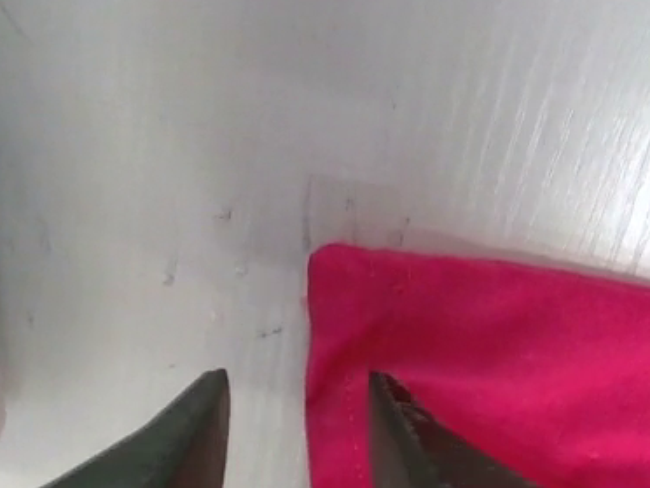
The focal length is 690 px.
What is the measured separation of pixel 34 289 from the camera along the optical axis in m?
0.184

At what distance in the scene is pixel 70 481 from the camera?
8.3cm

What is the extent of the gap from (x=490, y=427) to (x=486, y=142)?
6.9 cm

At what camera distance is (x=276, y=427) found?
17.9cm

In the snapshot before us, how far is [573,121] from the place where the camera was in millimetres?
135

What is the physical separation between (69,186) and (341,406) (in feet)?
0.286

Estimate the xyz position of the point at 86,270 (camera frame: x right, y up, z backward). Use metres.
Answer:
(-0.062, -0.007, -0.177)

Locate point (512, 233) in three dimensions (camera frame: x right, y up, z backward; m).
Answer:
(0.039, 0.002, -0.146)

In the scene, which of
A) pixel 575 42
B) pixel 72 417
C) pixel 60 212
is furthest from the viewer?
pixel 72 417

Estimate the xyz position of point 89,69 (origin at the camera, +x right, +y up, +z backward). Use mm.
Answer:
(-53, 39, -157)

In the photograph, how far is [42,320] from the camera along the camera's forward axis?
0.187 meters

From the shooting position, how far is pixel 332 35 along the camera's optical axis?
141 millimetres

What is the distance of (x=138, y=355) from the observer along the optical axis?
183mm

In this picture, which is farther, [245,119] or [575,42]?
[245,119]

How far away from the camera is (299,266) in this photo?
161 millimetres

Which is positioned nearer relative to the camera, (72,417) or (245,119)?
(245,119)

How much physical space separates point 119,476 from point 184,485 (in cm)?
1.1

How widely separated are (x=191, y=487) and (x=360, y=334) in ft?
0.230

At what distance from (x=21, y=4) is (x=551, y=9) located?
0.113m

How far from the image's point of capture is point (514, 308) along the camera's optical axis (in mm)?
151

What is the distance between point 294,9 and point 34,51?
0.063 m

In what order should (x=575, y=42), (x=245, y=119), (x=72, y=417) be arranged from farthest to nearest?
(x=72, y=417), (x=245, y=119), (x=575, y=42)

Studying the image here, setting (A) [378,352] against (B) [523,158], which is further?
(A) [378,352]
